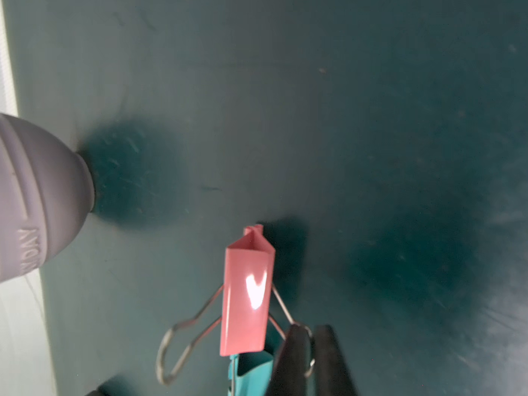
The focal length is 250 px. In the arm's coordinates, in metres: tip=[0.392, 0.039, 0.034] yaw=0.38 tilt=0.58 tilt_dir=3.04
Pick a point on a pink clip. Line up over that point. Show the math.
Pink clip: pixel (247, 299)
Where the gripper would land: (332, 304)
Offset right in the picture ≈ -0.032 m
Offset up in the picture ≈ 0.003 m
Picture right, in the arm's axes = (cos(yaw), sin(yaw)) = (cos(0.38), sin(0.38)) = (0.929, 0.371)
Picture up, in the arm's axes = (-sin(yaw), cos(yaw)) = (-0.371, 0.929)
Move = offset right · picture right + offset up · picture up = -0.032 · (0.929, 0.371) + 0.003 · (-0.371, 0.929) = (-0.031, -0.009) m
Goal = tip + move = (0.392, 0.039) + (-0.031, -0.009) = (0.361, 0.030) m
Distance to move = √((-0.031)² + (-0.009)²) = 0.032 m
Lined up already (within 0.02 m)? 0.032 ≥ 0.02, so no
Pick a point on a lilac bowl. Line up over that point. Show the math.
Lilac bowl: pixel (10, 194)
Where the gripper would land: (332, 304)
Offset right in the picture ≈ -0.197 m
Offset up in the picture ≈ 0.037 m
Picture right, in the arm's axes = (cos(yaw), sin(yaw)) = (cos(0.38), sin(0.38)) = (0.929, 0.371)
Picture up, in the arm's axes = (-sin(yaw), cos(yaw)) = (-0.371, 0.929)
Move = offset right · picture right + offset up · picture up = -0.197 · (0.929, 0.371) + 0.037 · (-0.371, 0.929) = (-0.197, -0.039) m
Goal = tip + move = (0.392, 0.039) + (-0.197, -0.039) = (0.195, 0.000) m
Distance to move = √((-0.197)² + (-0.039)²) = 0.201 m
Lined up already (within 0.02 m)? 0.201 ≥ 0.02, so no
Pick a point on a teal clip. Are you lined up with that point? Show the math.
Teal clip: pixel (249, 383)
Where the gripper would land: (332, 304)
Offset right in the picture ≈ -0.040 m
Offset up in the picture ≈ -0.048 m
Picture right, in the arm's axes = (cos(yaw), sin(yaw)) = (cos(0.38), sin(0.38)) = (0.929, 0.371)
Picture up, in the arm's axes = (-sin(yaw), cos(yaw)) = (-0.371, 0.929)
Move = offset right · picture right + offset up · picture up = -0.040 · (0.929, 0.371) + (-0.048) · (-0.371, 0.929) = (-0.019, -0.059) m
Goal = tip + move = (0.392, 0.039) + (-0.019, -0.059) = (0.373, -0.020) m
Distance to move = √((-0.019)² + (-0.059)²) = 0.062 m
Lined up (within 0.02 m)? 0.062 ≥ 0.02, so no
